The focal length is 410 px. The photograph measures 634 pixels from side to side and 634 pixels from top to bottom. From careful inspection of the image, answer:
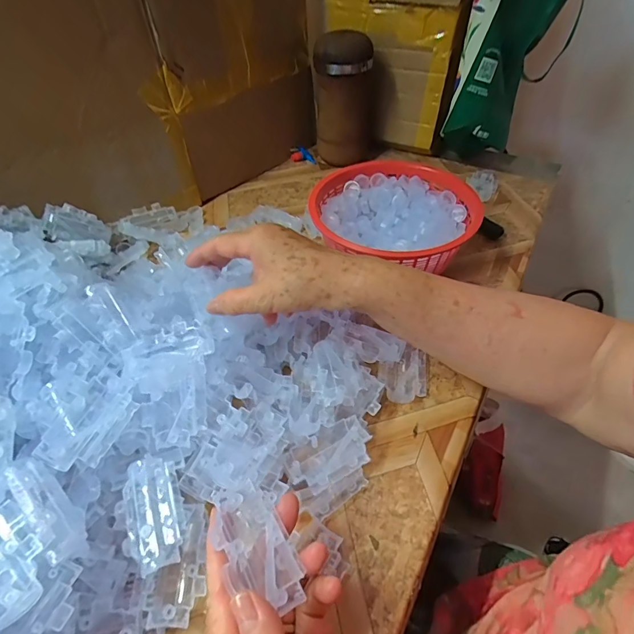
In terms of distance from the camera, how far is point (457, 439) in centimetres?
34.5

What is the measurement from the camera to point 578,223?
1260mm

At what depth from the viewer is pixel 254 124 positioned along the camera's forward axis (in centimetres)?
63.4

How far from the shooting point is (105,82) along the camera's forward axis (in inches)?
17.93

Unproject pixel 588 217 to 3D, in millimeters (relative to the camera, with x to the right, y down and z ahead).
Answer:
(822, -302, 1231)

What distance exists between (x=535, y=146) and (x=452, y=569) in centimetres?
129.2

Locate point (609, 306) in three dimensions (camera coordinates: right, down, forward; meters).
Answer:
(1.005, -0.036, 1.396)

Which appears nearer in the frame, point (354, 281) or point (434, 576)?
point (354, 281)

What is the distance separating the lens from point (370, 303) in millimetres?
312

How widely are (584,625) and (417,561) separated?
98 millimetres

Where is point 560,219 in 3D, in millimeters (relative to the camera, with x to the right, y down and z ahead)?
(759, -303, 1264)

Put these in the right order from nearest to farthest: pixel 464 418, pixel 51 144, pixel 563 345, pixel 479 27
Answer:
pixel 563 345 < pixel 464 418 < pixel 51 144 < pixel 479 27

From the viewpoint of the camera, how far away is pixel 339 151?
0.655m

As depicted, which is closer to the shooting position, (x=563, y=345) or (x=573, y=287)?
(x=563, y=345)

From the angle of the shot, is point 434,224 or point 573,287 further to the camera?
point 573,287

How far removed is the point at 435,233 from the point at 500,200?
0.225 m

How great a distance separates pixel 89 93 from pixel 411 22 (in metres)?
0.474

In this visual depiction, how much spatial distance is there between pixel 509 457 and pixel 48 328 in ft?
3.900

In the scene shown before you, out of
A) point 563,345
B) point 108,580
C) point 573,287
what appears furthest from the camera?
point 573,287

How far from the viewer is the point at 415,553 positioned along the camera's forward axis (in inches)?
11.30

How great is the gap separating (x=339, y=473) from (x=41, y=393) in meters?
0.228

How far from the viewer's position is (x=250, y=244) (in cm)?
32.6

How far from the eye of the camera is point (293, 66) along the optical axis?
25.49 inches
